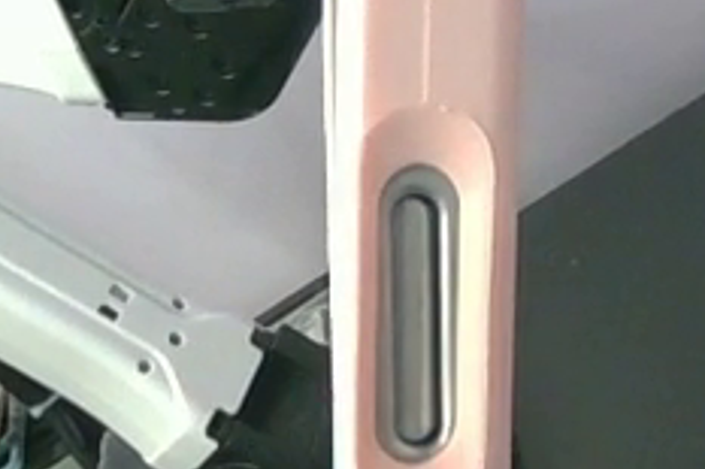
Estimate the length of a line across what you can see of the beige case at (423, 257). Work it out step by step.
True size ≈ 1.2 cm
Endpoints: (334, 257), (512, 257)
Size in pixels = 512 - 334 = 178 px
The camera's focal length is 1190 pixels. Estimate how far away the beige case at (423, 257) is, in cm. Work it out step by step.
Depth = focal length × true size / size in pixels = 1190 × 1.2 / 178 = 8.0 cm
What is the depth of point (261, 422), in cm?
49.8
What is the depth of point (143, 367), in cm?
48.4
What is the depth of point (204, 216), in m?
0.83
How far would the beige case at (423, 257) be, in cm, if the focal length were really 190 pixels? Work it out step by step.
Depth = focal length × true size / size in pixels = 190 × 1.2 / 178 = 1.3 cm
